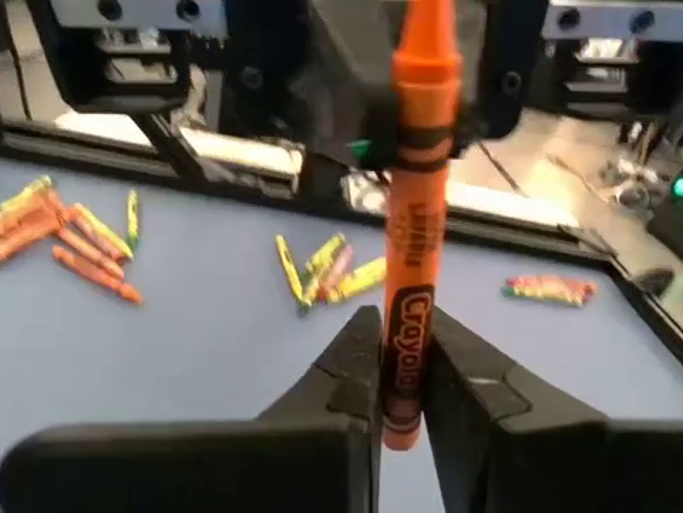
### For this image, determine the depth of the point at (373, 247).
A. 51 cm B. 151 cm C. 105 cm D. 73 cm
A

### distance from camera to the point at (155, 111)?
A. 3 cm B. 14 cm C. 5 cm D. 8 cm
B

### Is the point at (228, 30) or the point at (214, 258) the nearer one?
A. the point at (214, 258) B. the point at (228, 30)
B

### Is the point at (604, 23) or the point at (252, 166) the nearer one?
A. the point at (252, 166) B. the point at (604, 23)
B

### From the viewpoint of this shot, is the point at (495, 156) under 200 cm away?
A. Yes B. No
B

